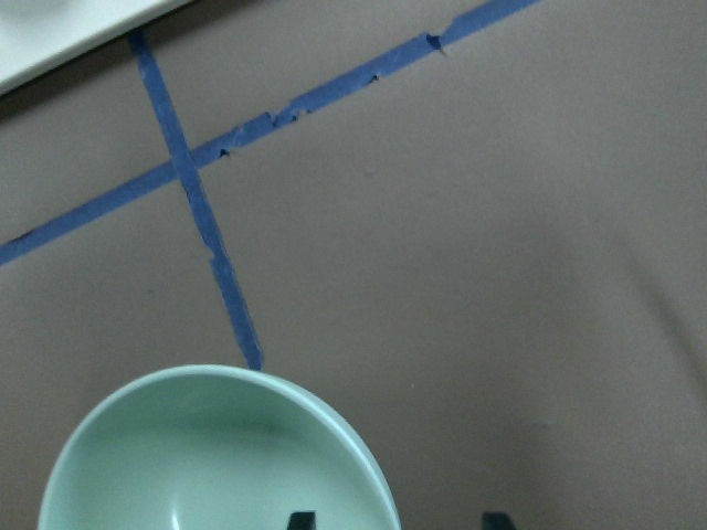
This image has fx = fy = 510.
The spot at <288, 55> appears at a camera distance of 233 millimetres.
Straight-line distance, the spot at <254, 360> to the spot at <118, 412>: 60 millimetres.
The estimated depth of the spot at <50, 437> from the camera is 247 millimetres.
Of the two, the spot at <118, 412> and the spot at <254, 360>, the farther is the spot at <254, 360>.
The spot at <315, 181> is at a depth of 227 millimetres.
